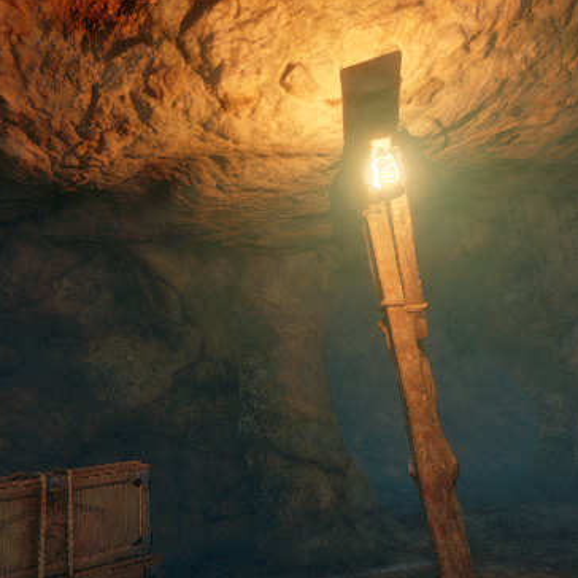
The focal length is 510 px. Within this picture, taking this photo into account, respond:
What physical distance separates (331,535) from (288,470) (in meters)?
1.13

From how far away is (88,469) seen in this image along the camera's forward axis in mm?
5474

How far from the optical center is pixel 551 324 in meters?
10.4

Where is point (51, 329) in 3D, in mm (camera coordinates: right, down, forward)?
(-4115, 672, 8682)

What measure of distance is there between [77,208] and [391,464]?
13.7 meters

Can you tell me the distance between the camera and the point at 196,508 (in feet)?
30.5

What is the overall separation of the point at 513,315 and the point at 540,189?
10.6 ft

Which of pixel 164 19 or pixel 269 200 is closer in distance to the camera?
pixel 164 19

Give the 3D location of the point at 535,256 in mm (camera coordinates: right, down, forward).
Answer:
(4728, -670, 9987)

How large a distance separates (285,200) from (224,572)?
562cm

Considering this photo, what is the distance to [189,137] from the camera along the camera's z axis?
468cm

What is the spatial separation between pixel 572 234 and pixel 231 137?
23.8 feet

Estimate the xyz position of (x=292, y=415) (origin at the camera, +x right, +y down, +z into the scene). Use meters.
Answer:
(0.04, 2.09, 8.78)

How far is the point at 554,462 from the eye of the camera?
11587 mm

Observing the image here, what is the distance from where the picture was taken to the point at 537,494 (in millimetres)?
11279

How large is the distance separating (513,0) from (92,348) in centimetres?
811

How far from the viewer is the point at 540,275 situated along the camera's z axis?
32.7 ft

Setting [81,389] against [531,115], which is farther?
[81,389]

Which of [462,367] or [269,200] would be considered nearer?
[269,200]

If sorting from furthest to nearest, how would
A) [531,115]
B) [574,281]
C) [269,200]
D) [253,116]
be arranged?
[574,281] > [269,200] > [531,115] > [253,116]

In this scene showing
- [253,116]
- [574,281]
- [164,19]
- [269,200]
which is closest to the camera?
[164,19]

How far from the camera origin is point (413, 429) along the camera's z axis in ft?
15.9

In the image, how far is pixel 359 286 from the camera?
12.2m
